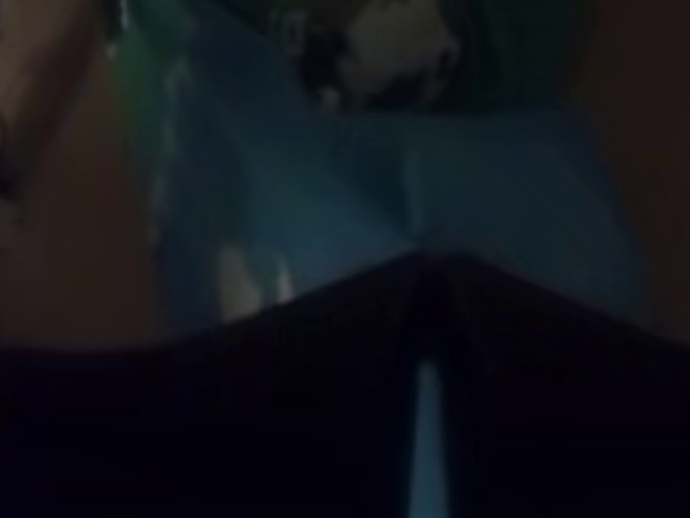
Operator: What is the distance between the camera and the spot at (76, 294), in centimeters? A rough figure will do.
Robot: 48 cm
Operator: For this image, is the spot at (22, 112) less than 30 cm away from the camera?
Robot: no
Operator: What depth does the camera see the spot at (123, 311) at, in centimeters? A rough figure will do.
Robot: 45 cm
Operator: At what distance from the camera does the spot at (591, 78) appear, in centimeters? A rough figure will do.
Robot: 33 cm
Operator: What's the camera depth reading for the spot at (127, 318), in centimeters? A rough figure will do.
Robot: 45 cm
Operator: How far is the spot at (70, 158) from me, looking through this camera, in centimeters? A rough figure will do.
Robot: 52 cm
